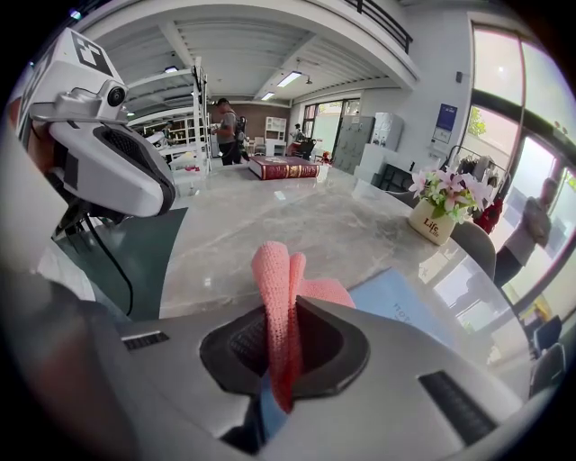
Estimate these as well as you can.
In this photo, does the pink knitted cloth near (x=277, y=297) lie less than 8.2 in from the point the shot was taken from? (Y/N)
Y
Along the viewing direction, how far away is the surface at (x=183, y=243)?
Its depth is about 6.6 in.
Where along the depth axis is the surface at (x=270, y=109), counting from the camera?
Close to 173.7 in.
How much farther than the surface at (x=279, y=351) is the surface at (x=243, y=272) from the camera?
The surface at (x=243, y=272) is 3.1 in farther back.
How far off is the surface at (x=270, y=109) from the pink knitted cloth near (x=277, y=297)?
That's roughly 260.4 in.
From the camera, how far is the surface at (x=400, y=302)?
4.9 in, roughly.
